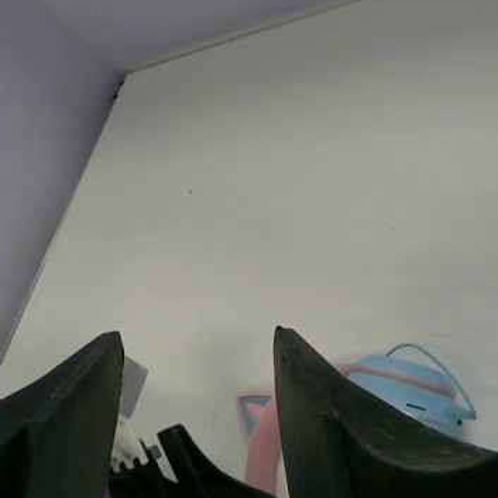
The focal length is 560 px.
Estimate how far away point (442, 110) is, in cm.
50.8
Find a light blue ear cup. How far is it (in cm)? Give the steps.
Pixel: (416, 390)
Edge pixels: (362, 359), (473, 419)
Apparent size = √((473 - 362)² + (419 - 359)²) = 126 px
Physical size ≈ 7.9 cm
Distance = focal length · physical size / apparent size = 560 · 7.9 / 126 = 35.1 cm
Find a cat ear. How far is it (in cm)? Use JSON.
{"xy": [253, 401], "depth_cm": 50.3}
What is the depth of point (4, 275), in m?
0.880
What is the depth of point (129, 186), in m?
0.795
